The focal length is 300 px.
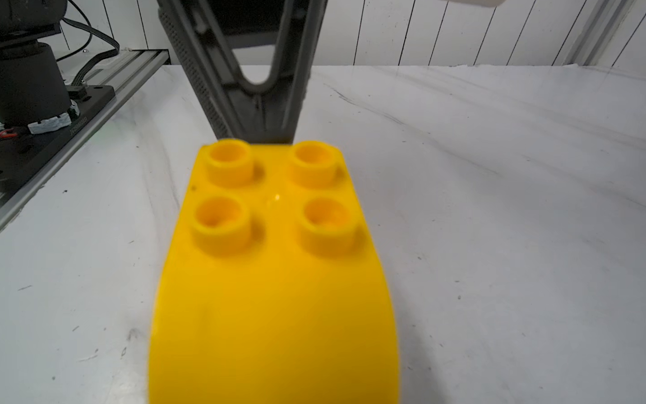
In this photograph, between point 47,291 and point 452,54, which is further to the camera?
point 452,54

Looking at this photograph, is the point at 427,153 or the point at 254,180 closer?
the point at 254,180

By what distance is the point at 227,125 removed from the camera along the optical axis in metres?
0.08

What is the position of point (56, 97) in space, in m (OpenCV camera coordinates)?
(-0.240, -0.089, 0.239)

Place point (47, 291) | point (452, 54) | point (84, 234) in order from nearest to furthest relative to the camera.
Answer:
point (47, 291)
point (84, 234)
point (452, 54)

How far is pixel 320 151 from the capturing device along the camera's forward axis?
6.6 centimetres

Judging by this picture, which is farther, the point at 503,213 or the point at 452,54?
the point at 452,54

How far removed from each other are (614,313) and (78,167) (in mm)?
350

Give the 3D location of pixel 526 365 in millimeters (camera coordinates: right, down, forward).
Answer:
(86, 67, 147)

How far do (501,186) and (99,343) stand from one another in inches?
11.21

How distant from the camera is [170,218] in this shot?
0.610ft

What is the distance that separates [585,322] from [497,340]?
0.161 feet

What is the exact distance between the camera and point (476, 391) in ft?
0.44

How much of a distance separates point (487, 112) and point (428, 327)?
30.8cm

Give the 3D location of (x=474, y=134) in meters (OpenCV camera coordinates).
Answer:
(0.145, -0.060, 0.338)

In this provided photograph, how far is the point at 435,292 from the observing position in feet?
0.56

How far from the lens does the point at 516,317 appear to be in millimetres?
166

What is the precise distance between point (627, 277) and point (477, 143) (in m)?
0.15

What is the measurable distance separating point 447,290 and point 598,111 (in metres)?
0.38

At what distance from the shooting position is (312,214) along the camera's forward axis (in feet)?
0.18

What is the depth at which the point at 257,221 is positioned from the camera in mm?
52

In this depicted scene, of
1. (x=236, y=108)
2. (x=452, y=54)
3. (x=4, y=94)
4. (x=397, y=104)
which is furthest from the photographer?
(x=452, y=54)

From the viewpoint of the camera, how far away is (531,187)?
0.27 m
